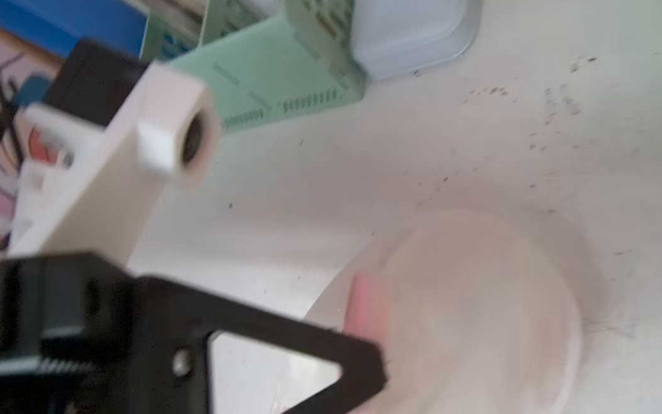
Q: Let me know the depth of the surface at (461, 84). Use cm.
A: ~29.7 cm
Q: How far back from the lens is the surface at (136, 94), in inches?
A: ~6.4 in
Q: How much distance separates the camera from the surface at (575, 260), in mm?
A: ~216 mm
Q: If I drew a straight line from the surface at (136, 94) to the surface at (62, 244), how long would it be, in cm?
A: ~5.4 cm
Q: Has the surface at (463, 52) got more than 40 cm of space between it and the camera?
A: Nope
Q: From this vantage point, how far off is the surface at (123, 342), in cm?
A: ~12.6 cm
